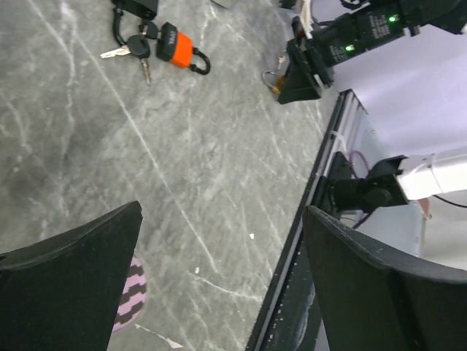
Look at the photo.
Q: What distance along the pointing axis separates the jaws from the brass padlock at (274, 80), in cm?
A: Roughly 38.5cm.
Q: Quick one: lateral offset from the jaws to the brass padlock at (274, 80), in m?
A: 0.077m right.
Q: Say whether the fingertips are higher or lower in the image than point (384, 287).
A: Higher.
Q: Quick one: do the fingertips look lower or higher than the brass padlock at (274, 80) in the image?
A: Lower.
